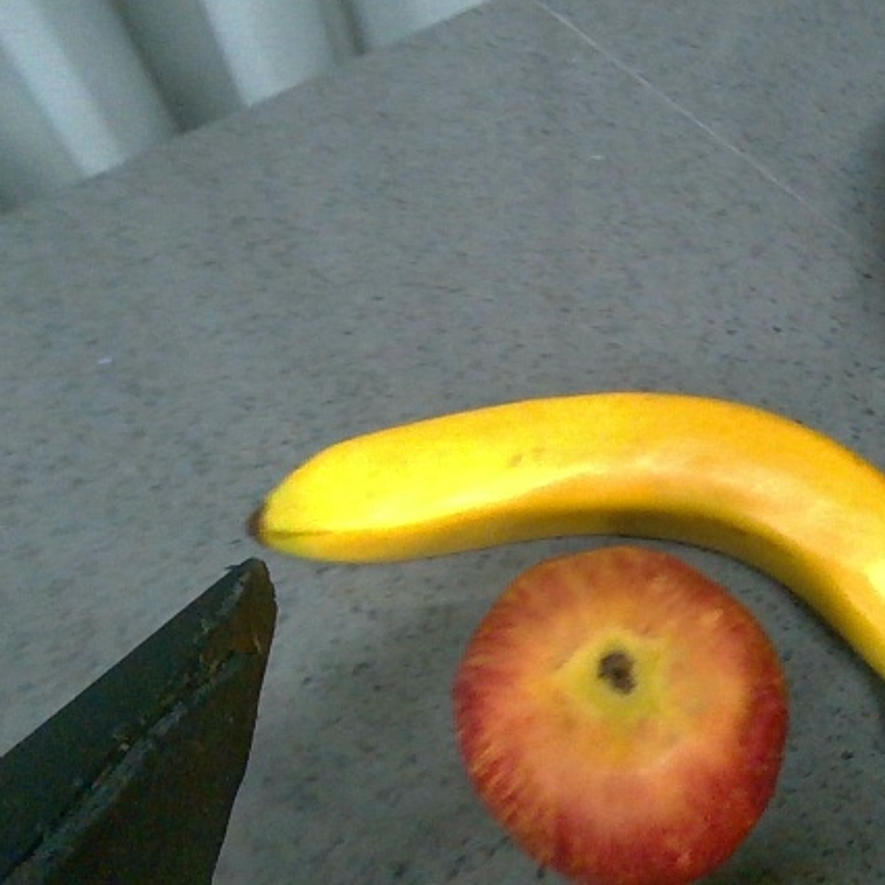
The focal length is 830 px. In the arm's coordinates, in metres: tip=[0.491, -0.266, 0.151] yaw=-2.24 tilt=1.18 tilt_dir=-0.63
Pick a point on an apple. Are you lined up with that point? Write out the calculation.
Apple: pixel (618, 709)
Spot straight below the gripper: (602, 719)
Error right in the image ≈ 0.002 m
Error up in the image ≈ 0.002 m
Image right, in the arm's axes = (cos(yaw), sin(yaw)) = (cos(-2.24), sin(-2.24)) = (-0.620, -0.784)
Image up, in the arm's axes = (-sin(yaw), cos(yaw)) = (0.784, -0.620)
Move = error right × image right + error up × image up = 0.002 × (-0.620, -0.784) + 0.002 × (0.784, -0.620) = (0.000, -0.003) m
Target = tip + move = (0.491, -0.266) + (0.000, -0.003) = (0.491, -0.269) m
Distance to move = √(0.000² + (-0.003)²) = 0.003 m
Lined up (within 0.02 m)? 0.003 < 0.02, so yes
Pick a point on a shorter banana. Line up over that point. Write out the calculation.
Shorter banana: pixel (636, 478)
Spot straight below the gripper: (602, 719)
Error right in the image ≈ 0.011 m
Error up in the image ≈ 0.066 m
Image right, in the arm's axes = (cos(yaw), sin(yaw)) = (cos(-2.24), sin(-2.24)) = (-0.620, -0.784)
Image up, in the arm's axes = (-sin(yaw), cos(yaw)) = (0.784, -0.620)
Move = error right × image right + error up × image up = 0.011 × (-0.620, -0.784) + 0.066 × (0.784, -0.620) = (0.045, -0.050) m
Target = tip + move = (0.491, -0.266) + (0.045, -0.050) = (0.536, -0.316) m
Distance to move = √(0.045² + (-0.050)²) = 0.067 m
Lined up before moving (within 0.02 m)? 0.067 ≥ 0.02, so no
